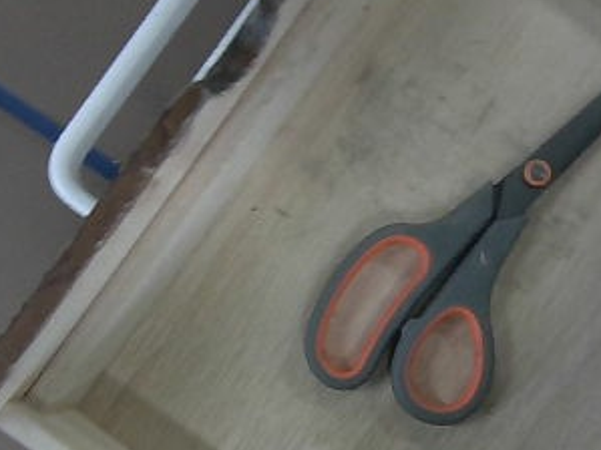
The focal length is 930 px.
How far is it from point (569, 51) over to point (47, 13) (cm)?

27.0 centimeters

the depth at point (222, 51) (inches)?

13.6 inches

